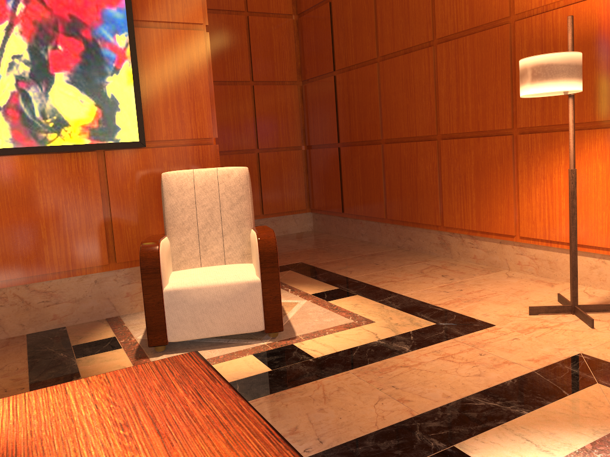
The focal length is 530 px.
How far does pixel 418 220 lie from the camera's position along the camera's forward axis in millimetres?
4909

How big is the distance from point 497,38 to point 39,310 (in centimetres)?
369

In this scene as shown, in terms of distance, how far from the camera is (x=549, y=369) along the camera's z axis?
7.67 feet

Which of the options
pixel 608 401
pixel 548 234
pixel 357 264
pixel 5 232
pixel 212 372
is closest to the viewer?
pixel 212 372

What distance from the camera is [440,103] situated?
14.7ft

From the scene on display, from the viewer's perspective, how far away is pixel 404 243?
5.22 meters

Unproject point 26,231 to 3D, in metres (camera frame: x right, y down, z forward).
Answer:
(-1.72, 0.15, 3.27)

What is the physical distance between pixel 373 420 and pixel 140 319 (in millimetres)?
2008

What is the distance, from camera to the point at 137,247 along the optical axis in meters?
3.60

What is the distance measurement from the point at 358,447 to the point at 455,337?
1.15 meters

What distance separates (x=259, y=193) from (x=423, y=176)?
7.57ft

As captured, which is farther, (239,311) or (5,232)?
(5,232)

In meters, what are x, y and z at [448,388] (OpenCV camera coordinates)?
(0.61, 0.76, 2.22)

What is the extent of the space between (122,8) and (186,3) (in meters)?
0.45

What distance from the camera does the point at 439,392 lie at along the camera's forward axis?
2.19 m

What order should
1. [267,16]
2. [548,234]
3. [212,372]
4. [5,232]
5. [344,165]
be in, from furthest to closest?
[267,16], [344,165], [548,234], [5,232], [212,372]

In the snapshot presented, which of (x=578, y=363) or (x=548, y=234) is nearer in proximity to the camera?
(x=578, y=363)

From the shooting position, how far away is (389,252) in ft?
16.8

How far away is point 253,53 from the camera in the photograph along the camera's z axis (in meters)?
6.23

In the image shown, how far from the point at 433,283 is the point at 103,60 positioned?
8.98 ft

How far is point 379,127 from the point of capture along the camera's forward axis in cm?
528

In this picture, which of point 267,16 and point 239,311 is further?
point 267,16

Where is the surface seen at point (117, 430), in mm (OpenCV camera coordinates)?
(-354, 422, 997)
